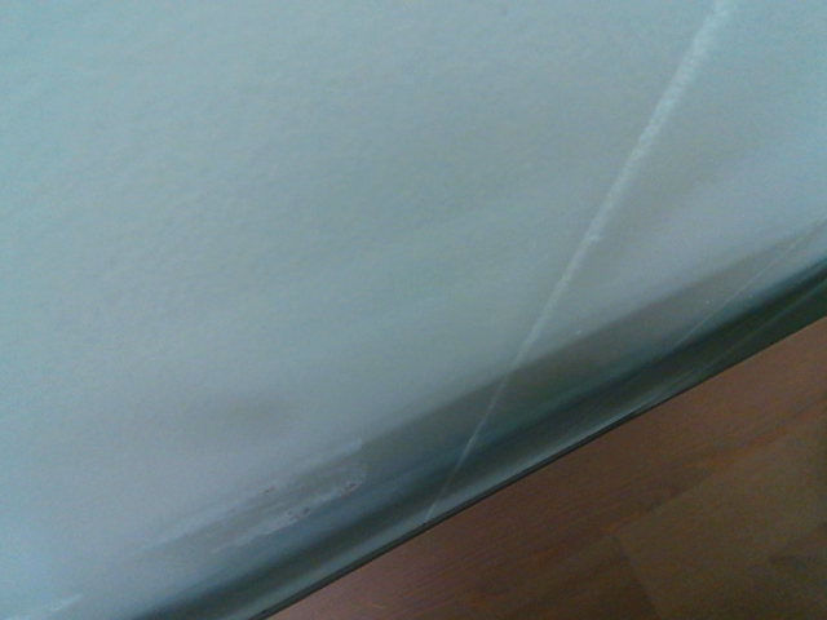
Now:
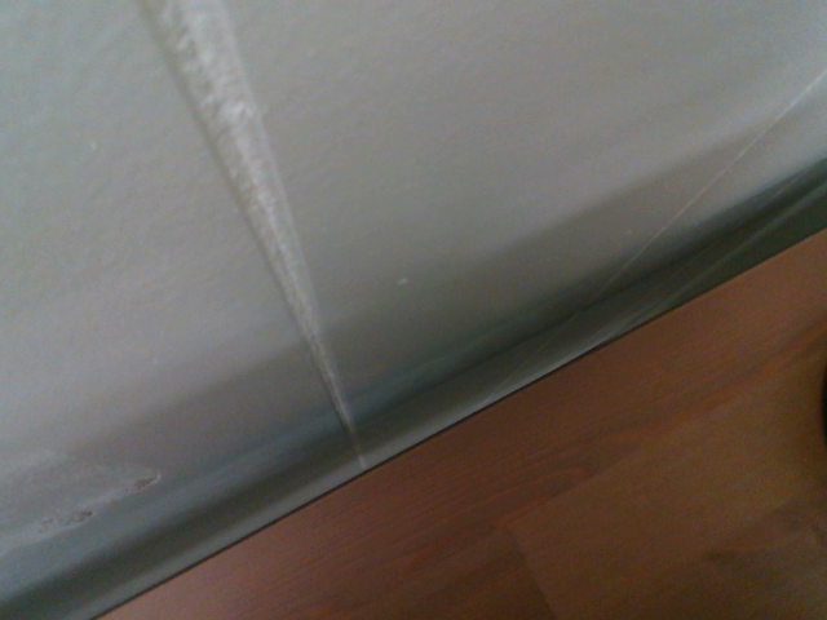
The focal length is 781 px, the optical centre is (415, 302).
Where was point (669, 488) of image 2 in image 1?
[739, 505]
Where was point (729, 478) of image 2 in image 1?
[786, 498]
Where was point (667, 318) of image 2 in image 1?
[731, 371]
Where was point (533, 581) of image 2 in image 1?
[635, 577]
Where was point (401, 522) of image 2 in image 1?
[530, 528]
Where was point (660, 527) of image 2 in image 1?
[734, 536]
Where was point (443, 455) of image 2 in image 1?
[560, 476]
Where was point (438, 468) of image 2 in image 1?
[557, 486]
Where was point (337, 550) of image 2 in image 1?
[482, 549]
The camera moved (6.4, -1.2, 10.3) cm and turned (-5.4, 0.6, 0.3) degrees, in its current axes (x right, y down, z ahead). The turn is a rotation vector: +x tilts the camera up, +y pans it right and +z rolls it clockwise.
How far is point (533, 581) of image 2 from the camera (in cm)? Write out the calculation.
Match in image 1: (635, 577)
Lens distortion: small
Corrected for the turn = (635, 577) rotated by (5.4, -0.6, -0.3) degrees = (621, 495)
Shift in x = 621 - 533 = 88 px
Pixels from centre = 621 - 415 = 206 px
Depth = (focal length * move right - pixels from centre * move ahead) / shift = (781 * 6.4 - 206 * 10.3) / 88 = (4998.4 - 2121.8) / 88 = 2876.6 / 88 = 32.7 cm
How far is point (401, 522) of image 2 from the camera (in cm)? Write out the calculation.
Match in image 1: (530, 528)
Lens distortion: small
Corrected for the turn = (530, 528) rotated by (5.4, -0.6, -0.3) degrees = (520, 449)
Shift in x = 520 - 401 = 119 px
Pixels from centre = 520 - 415 = 105 px
Depth = (focal length * move right - pixels from centre * move ahead) / shift = (781 * 6.4 - 105 * 10.3) / 119 = (4998.4 - 1081.5) / 119 = 3916.9 / 119 = 32.9 cm
